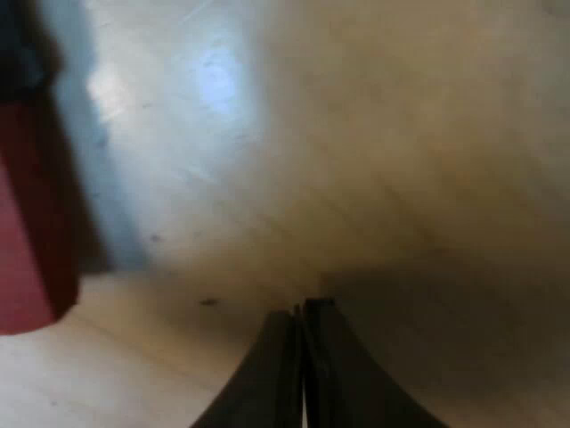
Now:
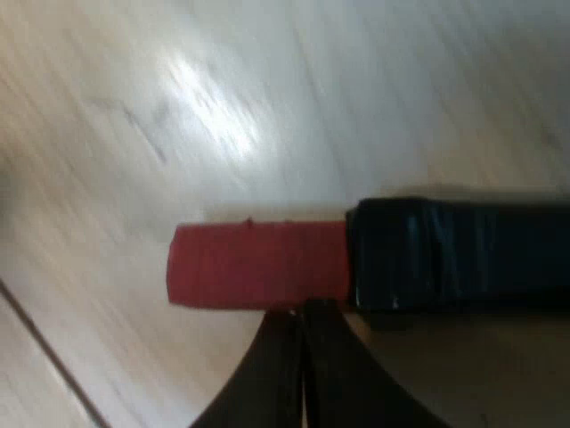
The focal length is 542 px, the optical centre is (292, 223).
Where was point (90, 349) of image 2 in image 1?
out of view
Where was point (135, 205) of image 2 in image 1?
out of view
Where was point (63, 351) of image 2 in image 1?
out of view
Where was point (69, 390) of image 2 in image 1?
out of view
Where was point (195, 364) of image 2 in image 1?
out of view
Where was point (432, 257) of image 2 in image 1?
out of view
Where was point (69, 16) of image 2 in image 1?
out of view
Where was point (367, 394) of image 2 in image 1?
on the gripper
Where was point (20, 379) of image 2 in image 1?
out of view
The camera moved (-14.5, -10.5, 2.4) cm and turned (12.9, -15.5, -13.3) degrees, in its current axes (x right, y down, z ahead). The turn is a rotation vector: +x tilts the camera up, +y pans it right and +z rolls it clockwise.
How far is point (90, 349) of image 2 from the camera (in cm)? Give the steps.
In image 1: out of view, so can't triangulate
Estimated depth ≈ 16.7 cm
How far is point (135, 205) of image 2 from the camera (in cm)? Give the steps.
In image 1: out of view, so can't triangulate
Estimated depth ≈ 15.8 cm
